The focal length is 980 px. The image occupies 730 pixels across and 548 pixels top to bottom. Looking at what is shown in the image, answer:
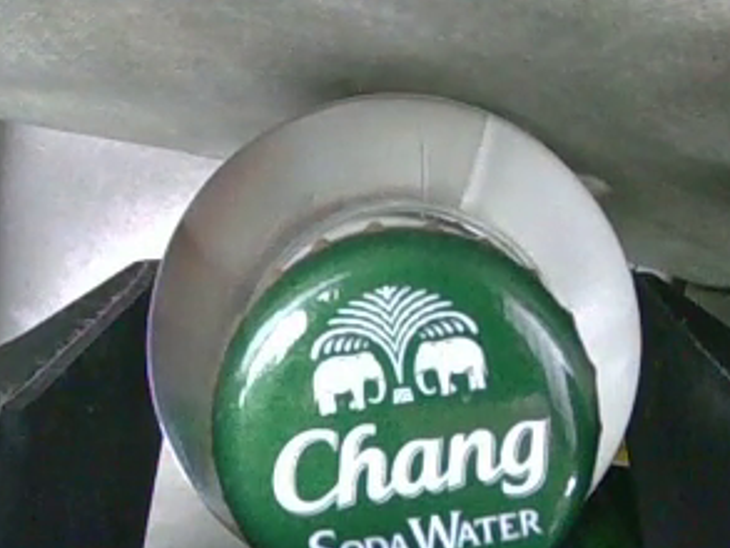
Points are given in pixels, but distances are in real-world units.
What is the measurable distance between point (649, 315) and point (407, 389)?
0.046 m

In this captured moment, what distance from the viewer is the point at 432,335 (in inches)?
3.36

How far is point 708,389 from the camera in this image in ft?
0.312

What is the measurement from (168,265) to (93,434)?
0.092 feet

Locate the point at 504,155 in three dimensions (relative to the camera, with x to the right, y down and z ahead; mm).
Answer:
(16, -14, 111)

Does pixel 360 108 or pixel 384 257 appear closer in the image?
pixel 384 257

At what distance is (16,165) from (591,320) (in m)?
0.217

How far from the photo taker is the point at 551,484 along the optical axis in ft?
0.298

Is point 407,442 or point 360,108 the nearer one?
point 407,442

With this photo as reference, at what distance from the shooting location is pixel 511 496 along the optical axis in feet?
0.297

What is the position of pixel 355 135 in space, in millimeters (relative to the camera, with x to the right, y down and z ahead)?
(-1, -16, 111)

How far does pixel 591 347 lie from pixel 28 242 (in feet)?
0.714

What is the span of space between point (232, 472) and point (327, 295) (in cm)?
1.8

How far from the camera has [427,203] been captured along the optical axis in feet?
0.337

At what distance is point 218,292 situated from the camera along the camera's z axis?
10.7 centimetres

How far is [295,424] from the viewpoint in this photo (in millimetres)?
87

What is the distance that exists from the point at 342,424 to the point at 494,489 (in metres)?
0.015

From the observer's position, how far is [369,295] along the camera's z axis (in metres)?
0.084

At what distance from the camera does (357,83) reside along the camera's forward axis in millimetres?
134

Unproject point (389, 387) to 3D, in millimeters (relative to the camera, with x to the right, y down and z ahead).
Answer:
(2, 10, 87)
